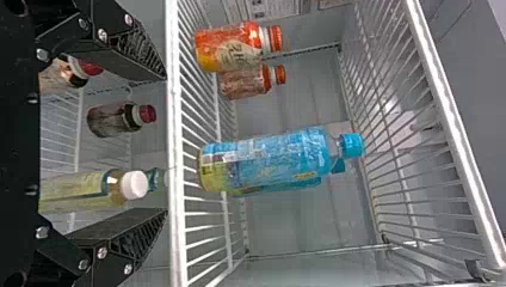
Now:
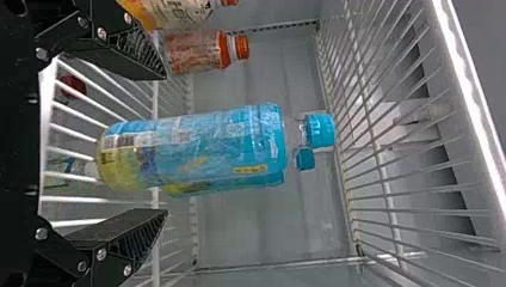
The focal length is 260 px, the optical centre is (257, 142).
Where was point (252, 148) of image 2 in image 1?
[306, 160]
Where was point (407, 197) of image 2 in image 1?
[421, 192]
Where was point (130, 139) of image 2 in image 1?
[221, 156]
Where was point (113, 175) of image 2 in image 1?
[210, 181]
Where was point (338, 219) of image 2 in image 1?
[364, 213]
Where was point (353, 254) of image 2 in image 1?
[379, 242]
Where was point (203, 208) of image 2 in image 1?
[250, 207]
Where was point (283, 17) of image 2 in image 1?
[310, 43]
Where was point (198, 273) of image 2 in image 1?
[251, 259]
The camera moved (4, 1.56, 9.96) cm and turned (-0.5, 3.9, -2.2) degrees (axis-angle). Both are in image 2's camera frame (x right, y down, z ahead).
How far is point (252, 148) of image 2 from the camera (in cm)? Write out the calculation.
In image 1: (306, 160)
Lens distortion: small
With the camera's turn undone = (306, 160) rotated by (0.5, -3.9, 2.2) degrees = (287, 159)
Disparity in x = 287 - 252 = 35 px
Pixels from centre = 287 - 257 = 30 px
Depth = (focal length · move right - pixels from centre · move ahead) / disparity = (260 · 4 - 30 · 9.96) / 35 = (1040 - 298.8) / 35 = 741.2 / 35 = 21.2 cm
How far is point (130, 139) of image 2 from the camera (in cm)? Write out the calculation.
In image 1: (221, 156)
Lens distortion: small
With the camera's turn undone = (221, 156) rotated by (0.5, -3.9, 2.2) degrees = (202, 152)
Disparity in x = 202 - 130 = 72 px
Pixels from centre = 202 - 257 = -55 px
Depth = (focal length · move right - pixels from centre · move ahead) / disparity = (260 · 4 - (-55) · 9.96) / 72 = (1040 - (-547.8)) / 72 = 1587.8 / 72 = 22.1 cm
